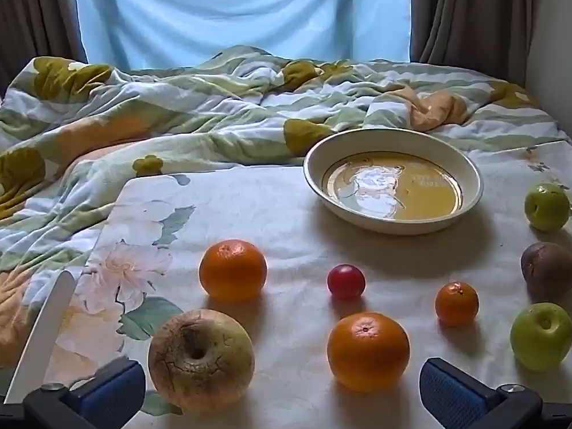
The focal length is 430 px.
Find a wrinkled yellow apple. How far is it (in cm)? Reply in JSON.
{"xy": [201, 360], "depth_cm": 26.8}
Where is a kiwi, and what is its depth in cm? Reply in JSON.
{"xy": [549, 270], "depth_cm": 33.0}
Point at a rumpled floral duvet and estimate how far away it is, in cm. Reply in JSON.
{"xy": [52, 164], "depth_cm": 92.4}
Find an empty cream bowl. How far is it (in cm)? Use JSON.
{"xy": [392, 186], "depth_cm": 47.4}
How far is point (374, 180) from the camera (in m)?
0.484
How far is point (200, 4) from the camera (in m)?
1.400
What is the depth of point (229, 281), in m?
0.346
